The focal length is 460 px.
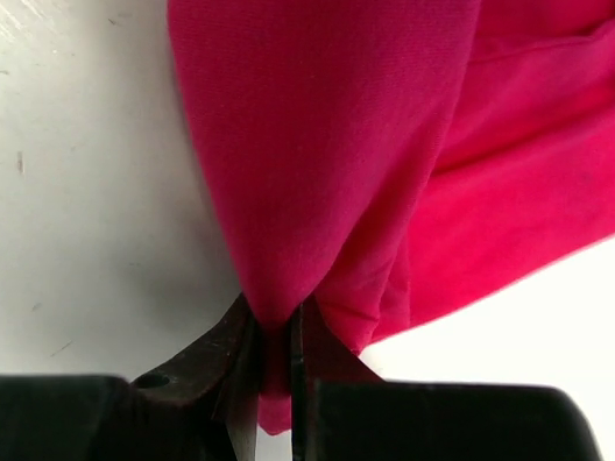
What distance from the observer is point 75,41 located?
103 mm

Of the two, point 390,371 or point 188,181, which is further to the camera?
point 390,371

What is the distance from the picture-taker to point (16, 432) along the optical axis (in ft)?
0.100

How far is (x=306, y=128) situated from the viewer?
11.2cm

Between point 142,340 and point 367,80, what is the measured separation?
3.91 inches

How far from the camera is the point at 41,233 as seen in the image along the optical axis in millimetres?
114

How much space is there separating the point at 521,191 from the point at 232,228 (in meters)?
0.120

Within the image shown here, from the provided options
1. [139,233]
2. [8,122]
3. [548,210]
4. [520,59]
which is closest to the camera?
[8,122]

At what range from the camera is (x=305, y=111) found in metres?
0.111

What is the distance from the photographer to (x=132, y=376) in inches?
5.56

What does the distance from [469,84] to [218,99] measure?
3.20 inches

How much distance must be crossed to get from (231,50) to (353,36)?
2.8cm

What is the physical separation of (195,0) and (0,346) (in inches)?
4.04

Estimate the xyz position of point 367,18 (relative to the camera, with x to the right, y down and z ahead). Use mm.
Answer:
(14, -49, 106)

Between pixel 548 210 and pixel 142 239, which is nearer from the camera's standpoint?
pixel 142 239

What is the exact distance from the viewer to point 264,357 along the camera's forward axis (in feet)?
0.352

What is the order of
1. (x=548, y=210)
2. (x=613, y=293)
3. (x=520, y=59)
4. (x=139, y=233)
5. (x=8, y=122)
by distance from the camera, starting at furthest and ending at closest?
(x=613, y=293) > (x=548, y=210) > (x=520, y=59) > (x=139, y=233) > (x=8, y=122)

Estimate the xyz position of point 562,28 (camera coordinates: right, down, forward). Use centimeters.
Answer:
(8.6, -6.8, 15.7)

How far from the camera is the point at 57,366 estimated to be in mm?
129

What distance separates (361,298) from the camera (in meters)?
0.151

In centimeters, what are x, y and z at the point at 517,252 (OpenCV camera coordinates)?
(8.8, 0.9, 19.4)

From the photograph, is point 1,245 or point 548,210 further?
point 548,210

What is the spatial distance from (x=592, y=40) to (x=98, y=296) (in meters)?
0.181
